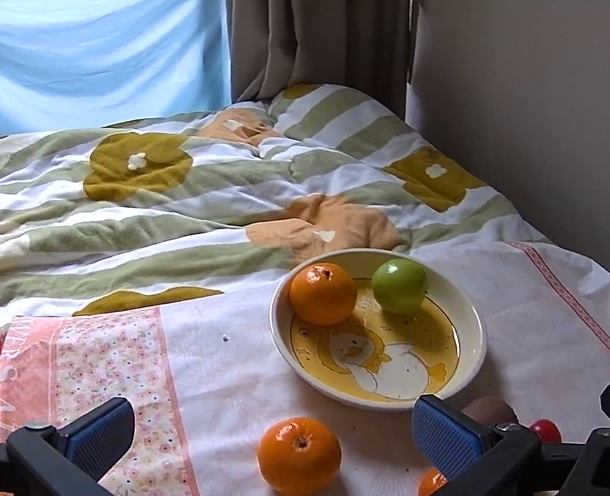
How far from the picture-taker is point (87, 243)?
0.807 m

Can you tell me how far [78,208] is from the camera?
0.904 meters

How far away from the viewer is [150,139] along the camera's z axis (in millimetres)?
1035

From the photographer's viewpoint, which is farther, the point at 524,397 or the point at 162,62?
the point at 162,62

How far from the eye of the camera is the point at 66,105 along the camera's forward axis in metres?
1.352

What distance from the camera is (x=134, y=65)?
139.1cm

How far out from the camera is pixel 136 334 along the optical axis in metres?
0.416

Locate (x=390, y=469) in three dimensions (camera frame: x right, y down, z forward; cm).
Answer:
(6.8, 16.8, 31.9)

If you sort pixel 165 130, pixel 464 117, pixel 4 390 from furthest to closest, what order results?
pixel 464 117 → pixel 165 130 → pixel 4 390

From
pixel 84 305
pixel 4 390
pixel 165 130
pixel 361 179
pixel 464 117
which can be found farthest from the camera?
pixel 464 117

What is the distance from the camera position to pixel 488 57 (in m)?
1.166

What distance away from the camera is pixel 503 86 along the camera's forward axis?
1145 mm

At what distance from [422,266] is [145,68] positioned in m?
1.311

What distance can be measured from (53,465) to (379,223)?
84.3 cm

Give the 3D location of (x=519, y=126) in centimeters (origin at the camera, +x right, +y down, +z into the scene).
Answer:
(58.2, -34.1, 112.4)

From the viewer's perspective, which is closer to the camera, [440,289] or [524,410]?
[524,410]

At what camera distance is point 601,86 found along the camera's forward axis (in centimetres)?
84.5

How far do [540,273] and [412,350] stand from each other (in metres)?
0.236

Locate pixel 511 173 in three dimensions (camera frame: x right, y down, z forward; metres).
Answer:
(0.581, -0.220, 1.193)

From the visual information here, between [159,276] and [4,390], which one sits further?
[159,276]

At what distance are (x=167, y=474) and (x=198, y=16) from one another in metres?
1.465

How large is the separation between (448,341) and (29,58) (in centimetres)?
149.4

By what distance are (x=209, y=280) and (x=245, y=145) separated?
44.3 cm
